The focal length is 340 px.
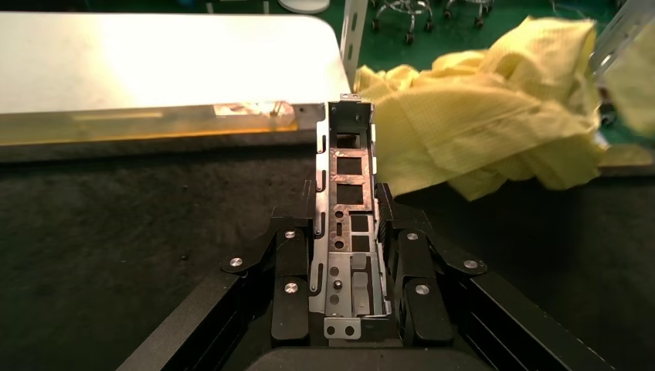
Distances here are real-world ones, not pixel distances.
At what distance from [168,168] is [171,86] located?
143mm

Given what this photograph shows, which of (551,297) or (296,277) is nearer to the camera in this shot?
(296,277)

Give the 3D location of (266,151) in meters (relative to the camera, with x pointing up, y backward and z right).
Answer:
(0.040, -0.355, -0.066)

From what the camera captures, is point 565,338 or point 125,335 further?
point 125,335

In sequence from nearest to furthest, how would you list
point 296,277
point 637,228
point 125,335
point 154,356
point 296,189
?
1. point 154,356
2. point 296,277
3. point 125,335
4. point 296,189
5. point 637,228

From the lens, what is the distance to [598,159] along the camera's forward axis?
417 millimetres

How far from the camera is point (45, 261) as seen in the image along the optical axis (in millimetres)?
269

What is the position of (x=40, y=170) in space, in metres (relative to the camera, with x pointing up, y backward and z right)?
(0.018, -0.313, -0.272)

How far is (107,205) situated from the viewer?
0.302m

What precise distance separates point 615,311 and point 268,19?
1.960 feet

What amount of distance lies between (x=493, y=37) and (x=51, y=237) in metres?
2.480

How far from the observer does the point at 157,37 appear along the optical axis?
47.1 centimetres

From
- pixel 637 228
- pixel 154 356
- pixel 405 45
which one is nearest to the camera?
pixel 154 356

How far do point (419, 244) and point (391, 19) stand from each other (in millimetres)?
2308

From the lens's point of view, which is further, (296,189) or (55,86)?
(55,86)

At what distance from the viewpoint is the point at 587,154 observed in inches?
15.99

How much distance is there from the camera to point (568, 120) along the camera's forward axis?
38.8cm

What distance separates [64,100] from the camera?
0.385 meters

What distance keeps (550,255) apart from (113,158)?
1.634 ft

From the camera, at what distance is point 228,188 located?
325 millimetres

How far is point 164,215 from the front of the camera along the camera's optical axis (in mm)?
302

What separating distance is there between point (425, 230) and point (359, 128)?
0.225ft

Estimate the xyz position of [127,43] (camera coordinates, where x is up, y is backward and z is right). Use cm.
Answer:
(20.0, -45.8, -27.7)
